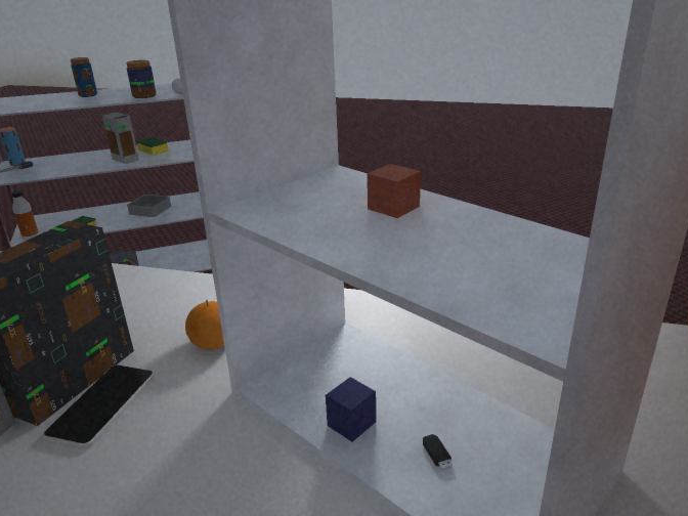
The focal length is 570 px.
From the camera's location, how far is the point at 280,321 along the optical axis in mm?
792

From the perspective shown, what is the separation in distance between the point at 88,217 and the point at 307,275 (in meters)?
1.738

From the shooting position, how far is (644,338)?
0.497 meters

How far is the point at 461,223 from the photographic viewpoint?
60.0 cm

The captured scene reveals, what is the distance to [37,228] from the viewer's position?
2176 mm

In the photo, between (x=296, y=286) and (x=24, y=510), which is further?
(x=296, y=286)

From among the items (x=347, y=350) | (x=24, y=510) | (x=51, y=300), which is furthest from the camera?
(x=347, y=350)

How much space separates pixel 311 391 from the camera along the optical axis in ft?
2.494

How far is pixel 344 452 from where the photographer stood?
665mm

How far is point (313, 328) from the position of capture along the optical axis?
2.783ft

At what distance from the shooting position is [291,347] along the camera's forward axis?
82.5 cm

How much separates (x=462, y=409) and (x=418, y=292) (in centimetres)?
29.9

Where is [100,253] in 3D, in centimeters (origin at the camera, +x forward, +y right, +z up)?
(78.4, -32.4, 0.6)

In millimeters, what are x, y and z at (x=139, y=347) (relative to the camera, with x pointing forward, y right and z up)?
(882, -307, -135)

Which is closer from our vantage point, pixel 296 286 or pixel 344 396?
pixel 344 396

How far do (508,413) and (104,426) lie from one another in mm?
501

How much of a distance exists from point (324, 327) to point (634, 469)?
17.61 inches
